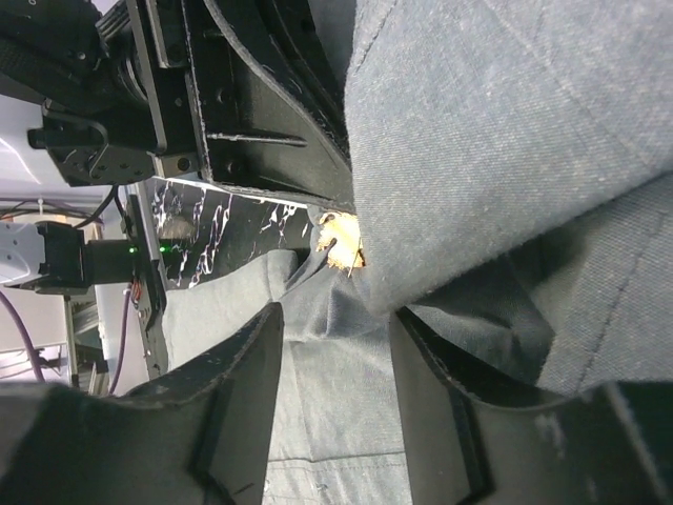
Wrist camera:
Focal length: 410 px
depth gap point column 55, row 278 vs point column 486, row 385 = 41.3 centimetres.
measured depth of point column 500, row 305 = 15.2 centimetres.
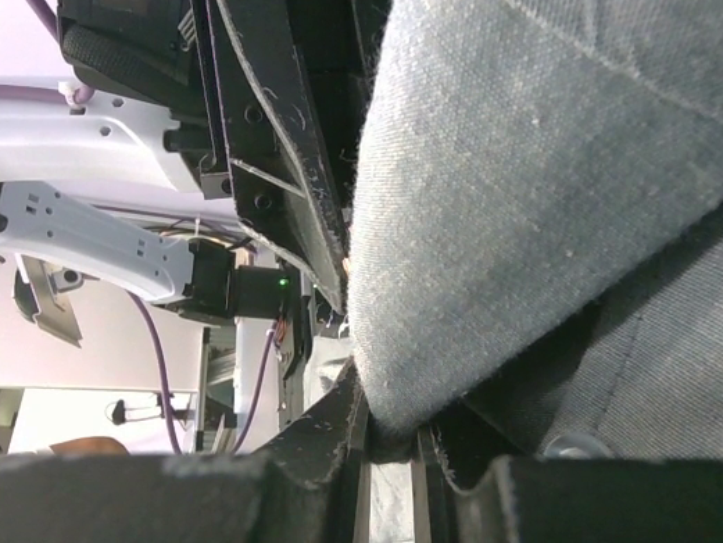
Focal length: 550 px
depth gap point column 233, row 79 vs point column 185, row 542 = 15.0 centimetres.
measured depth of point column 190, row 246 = 59.4 centimetres.
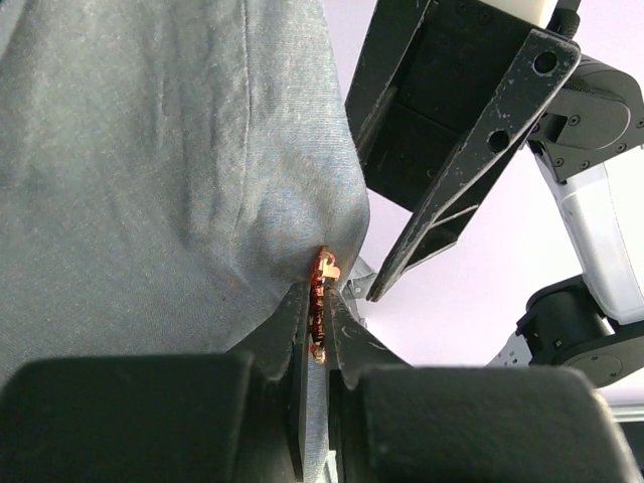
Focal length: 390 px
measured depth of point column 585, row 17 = 59.3 centimetres.
